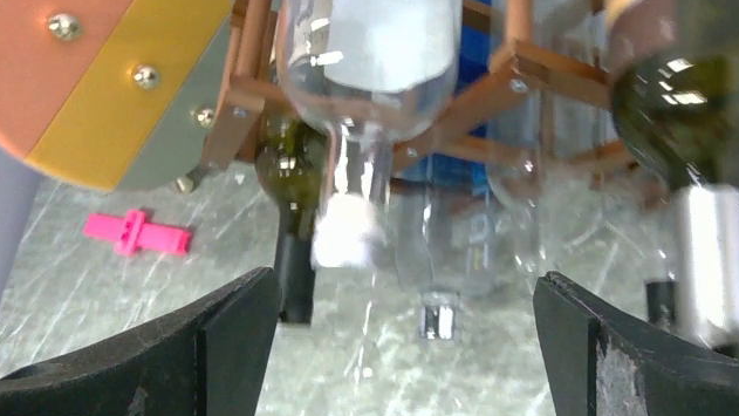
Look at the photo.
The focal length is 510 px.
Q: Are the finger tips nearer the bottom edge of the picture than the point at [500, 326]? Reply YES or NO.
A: NO
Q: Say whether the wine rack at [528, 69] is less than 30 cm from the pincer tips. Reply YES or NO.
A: YES
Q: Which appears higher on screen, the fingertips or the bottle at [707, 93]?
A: the bottle at [707, 93]
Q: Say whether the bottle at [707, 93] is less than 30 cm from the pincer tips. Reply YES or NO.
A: YES
